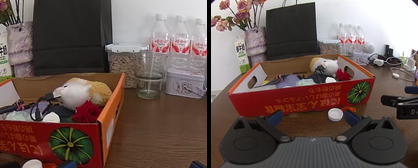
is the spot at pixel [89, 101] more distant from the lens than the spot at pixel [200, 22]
No.
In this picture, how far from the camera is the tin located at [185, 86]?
Approximately 16.7in.
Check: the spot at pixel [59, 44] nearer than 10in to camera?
No.
